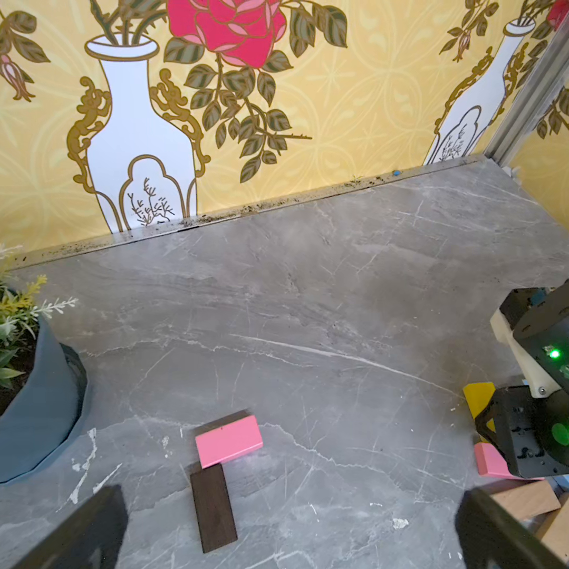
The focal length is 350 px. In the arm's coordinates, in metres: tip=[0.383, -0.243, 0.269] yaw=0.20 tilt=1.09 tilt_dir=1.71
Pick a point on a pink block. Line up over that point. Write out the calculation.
Pink block: at (228, 439)
Where the gripper would land: (246, 551)
Gap right in the picture ≈ -0.023 m
Gap up in the picture ≈ 0.083 m
Picture right, in the arm's axes = (cos(yaw), sin(yaw)) = (cos(0.20), sin(0.20)) = (0.980, 0.199)
Picture up, in the arm's axes = (-sin(yaw), cos(yaw)) = (-0.199, 0.980)
Move = gap right * picture right + gap up * picture up = -0.023 * (0.980, 0.199) + 0.083 * (-0.199, 0.980) = (-0.039, 0.077) m
New position = tip + move = (0.383, -0.243) + (-0.039, 0.077) = (0.344, -0.166) m
Distance to move = sqrt((-0.039)^2 + 0.077^2) = 0.086 m
Lined up before moving (within 0.02 m)? 0.086 >= 0.02, so no
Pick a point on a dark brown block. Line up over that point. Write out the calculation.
Dark brown block: at (212, 514)
Where the gripper would land: (246, 551)
Gap right in the picture ≈ -0.031 m
Gap up in the picture ≈ 0.024 m
Picture right, in the arm's axes = (cos(yaw), sin(yaw)) = (cos(0.20), sin(0.20)) = (0.980, 0.199)
Picture up, in the arm's axes = (-sin(yaw), cos(yaw)) = (-0.199, 0.980)
Move = gap right * picture right + gap up * picture up = -0.031 * (0.980, 0.199) + 0.024 * (-0.199, 0.980) = (-0.035, 0.017) m
New position = tip + move = (0.383, -0.243) + (-0.035, 0.017) = (0.348, -0.226) m
Distance to move = sqrt((-0.035)^2 + 0.017^2) = 0.039 m
Lined up before moving (within 0.02 m)? 0.039 >= 0.02, so no
